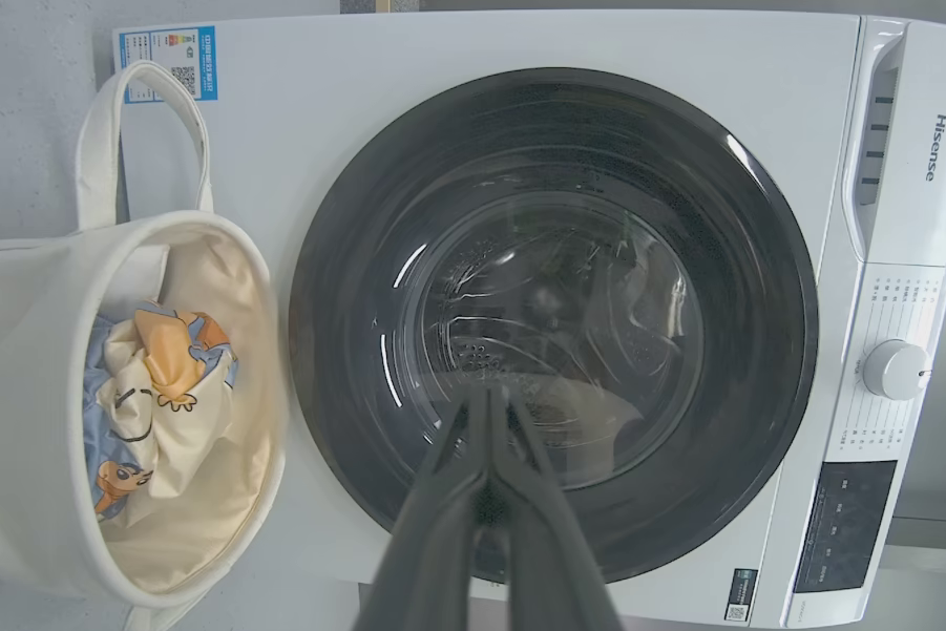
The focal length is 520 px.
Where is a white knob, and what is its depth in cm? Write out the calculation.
Pixel: (898, 371)
Edge pixels: (866, 360), (927, 380)
Size in pixels = √((927 - 866)² + (380 - 360)²) = 64 px
Actual size ≈ 5.5 cm
Distance = focal length × actual size / size in pixels = 520 × 5.5 / 64 = 44.7 cm
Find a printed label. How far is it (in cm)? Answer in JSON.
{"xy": [180, 48], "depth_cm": 49.1}
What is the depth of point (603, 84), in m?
0.432
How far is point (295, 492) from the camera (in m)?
0.601
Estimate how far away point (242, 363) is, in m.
0.535
